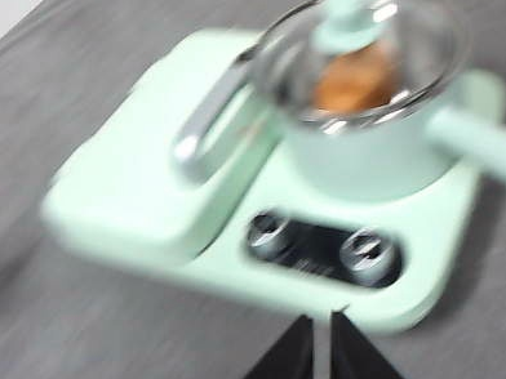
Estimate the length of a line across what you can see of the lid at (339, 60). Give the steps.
Physical span ≈ 16.2 cm
Edges: (254, 84), (464, 26)
Apparent span = √((464 - 254)² + (84 - 26)²) = 218 px
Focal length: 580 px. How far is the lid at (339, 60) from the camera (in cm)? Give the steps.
Distance = focal length × physical span / apparent span = 580 × 16.2 / 218 = 43.1 cm
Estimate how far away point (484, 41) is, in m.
0.636
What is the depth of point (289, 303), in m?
0.431
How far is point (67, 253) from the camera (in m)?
0.591
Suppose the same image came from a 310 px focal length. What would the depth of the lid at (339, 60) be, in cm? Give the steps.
Distance = focal length × physical span / apparent span = 310 × 16.2 / 218 = 23.0 cm
